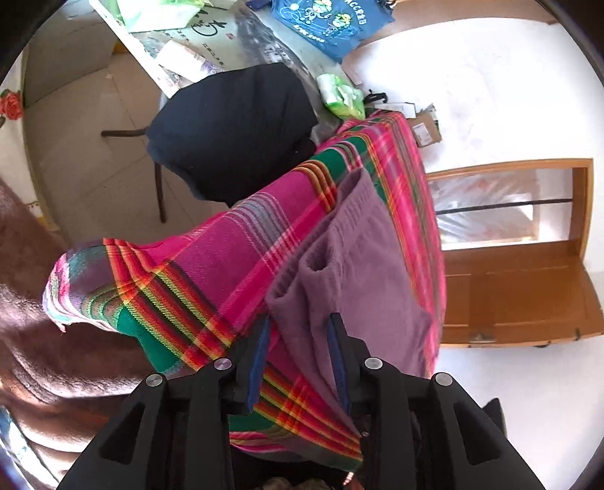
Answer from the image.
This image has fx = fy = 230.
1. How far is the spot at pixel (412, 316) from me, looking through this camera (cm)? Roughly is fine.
31 cm.
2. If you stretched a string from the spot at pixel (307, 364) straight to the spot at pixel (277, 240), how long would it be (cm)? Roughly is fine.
8 cm.
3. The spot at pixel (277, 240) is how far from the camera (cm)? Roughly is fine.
14 cm.
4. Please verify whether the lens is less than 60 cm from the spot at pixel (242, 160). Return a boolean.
True
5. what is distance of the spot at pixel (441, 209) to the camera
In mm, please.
1720 mm.
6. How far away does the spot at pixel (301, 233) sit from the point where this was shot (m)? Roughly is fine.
0.16 m.
